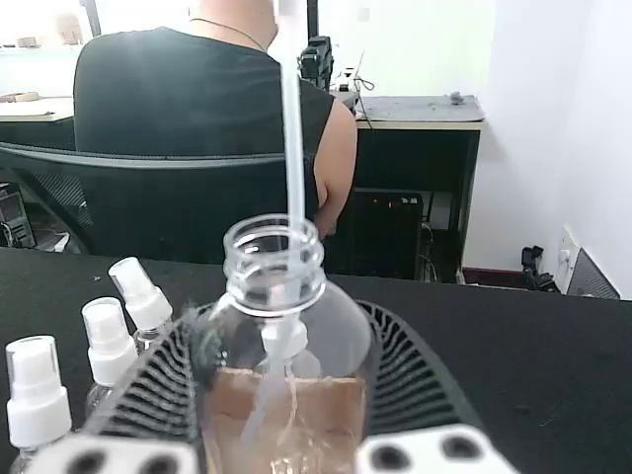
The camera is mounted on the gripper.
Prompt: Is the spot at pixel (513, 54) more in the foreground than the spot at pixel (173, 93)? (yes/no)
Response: no

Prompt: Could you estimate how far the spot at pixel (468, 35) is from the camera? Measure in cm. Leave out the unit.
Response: 184

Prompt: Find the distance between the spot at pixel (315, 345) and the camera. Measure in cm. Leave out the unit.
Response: 10

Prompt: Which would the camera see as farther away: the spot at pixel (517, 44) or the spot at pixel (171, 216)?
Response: spot at pixel (517, 44)

